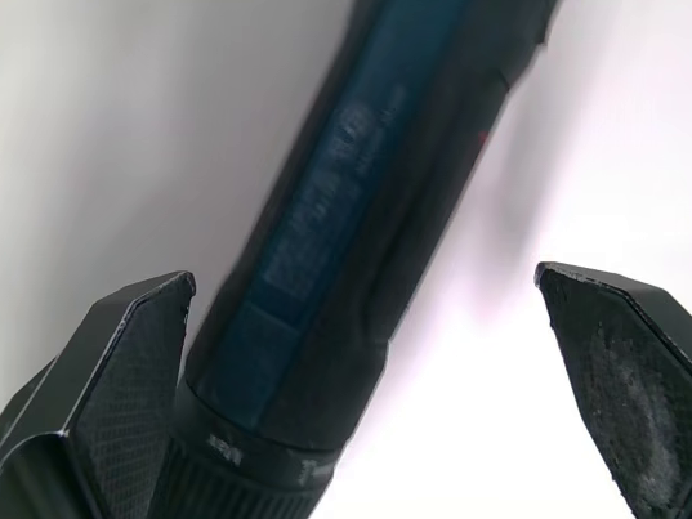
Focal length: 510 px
In this image, the depth of the electric screwdriver located at 373,201 is roughly 3.5in.
Looking through the camera, point 202,381 is about 3.6in away.
Compared with point 519,76, point 570,209 is farther from the lens by 0.9in.
The distance between the camera and point 385,330 comes out to 3.8in.
Point 197,425 and the electric screwdriver located at 373,201 are 2.0in apart.
The actual distance between point 570,209 and point 226,335 is close to 3.4in.
The direct distance between point 385,330 and point 193,425 works out to 1.5in.
